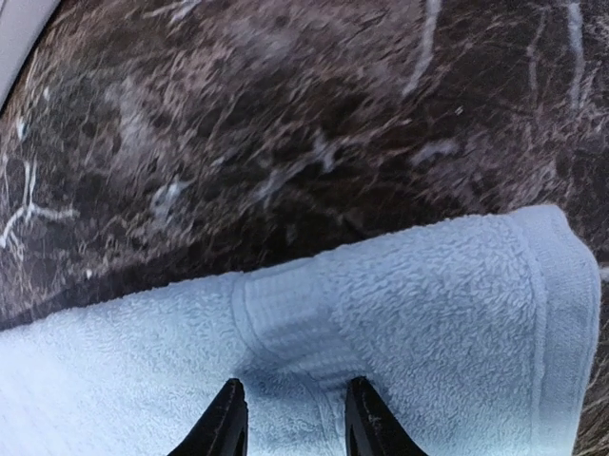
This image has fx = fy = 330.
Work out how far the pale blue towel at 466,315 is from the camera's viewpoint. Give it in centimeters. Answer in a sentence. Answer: The depth of the pale blue towel is 8.0 centimeters.
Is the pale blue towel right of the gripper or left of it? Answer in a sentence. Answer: In this image, the pale blue towel sits on the gripper's right.
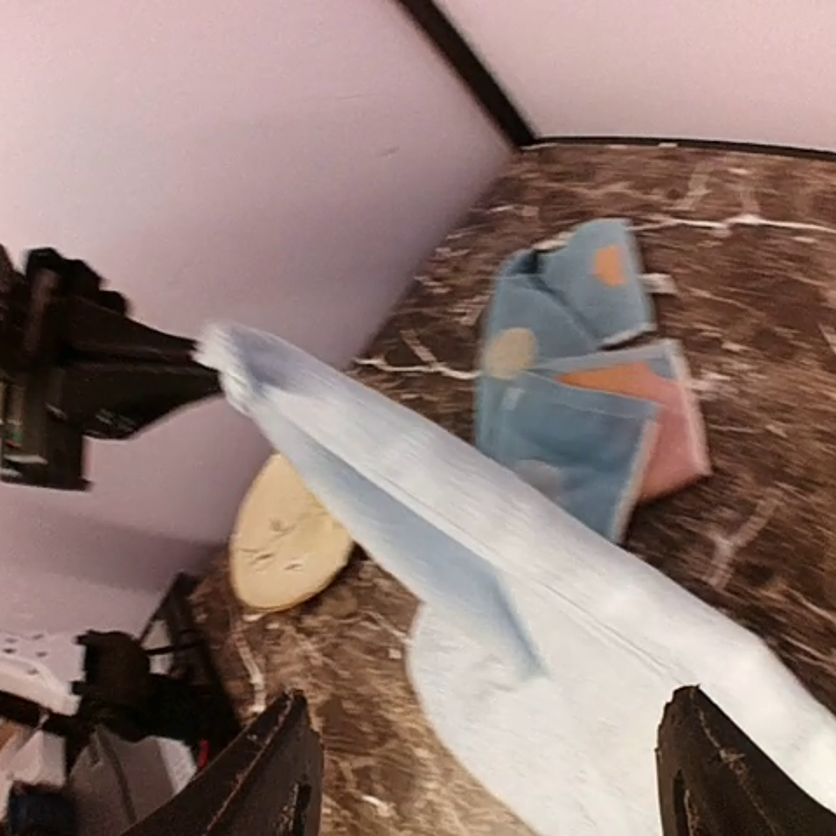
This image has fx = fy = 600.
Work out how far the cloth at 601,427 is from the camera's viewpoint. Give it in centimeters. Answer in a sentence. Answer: The depth of the cloth at 601,427 is 39.8 centimeters.
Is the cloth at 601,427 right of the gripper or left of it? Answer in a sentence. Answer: In this image, the cloth at 601,427 sits on the gripper's right.
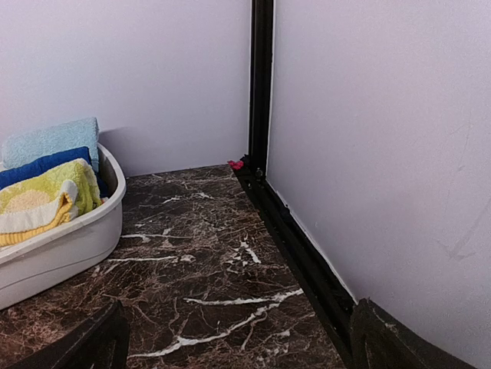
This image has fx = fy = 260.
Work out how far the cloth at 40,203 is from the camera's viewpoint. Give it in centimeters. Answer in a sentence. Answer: The depth of the cloth at 40,203 is 20.1 centimeters.
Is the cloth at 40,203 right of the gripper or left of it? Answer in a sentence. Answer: In this image, the cloth at 40,203 sits on the gripper's left.
